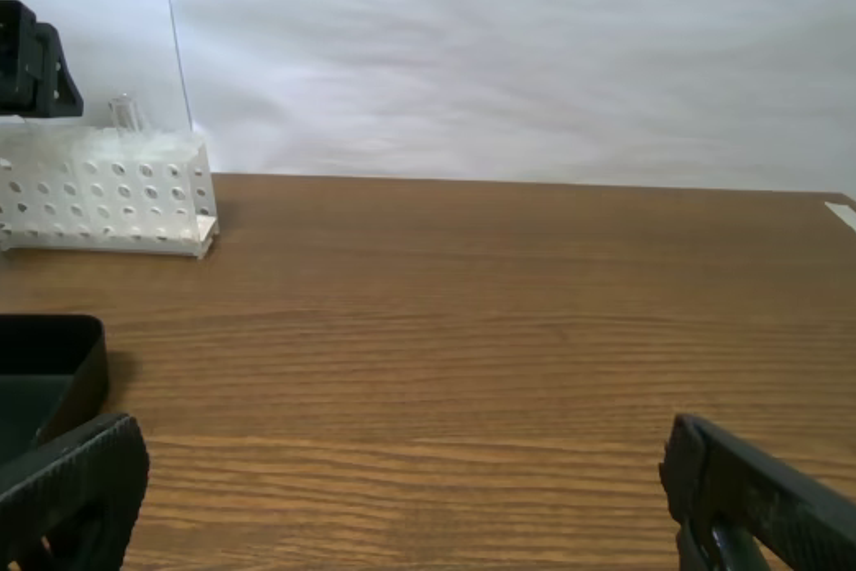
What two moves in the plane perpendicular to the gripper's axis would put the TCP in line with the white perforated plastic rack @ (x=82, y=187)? left: 264 mm; down: 64 mm
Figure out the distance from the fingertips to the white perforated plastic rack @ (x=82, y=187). 432 mm
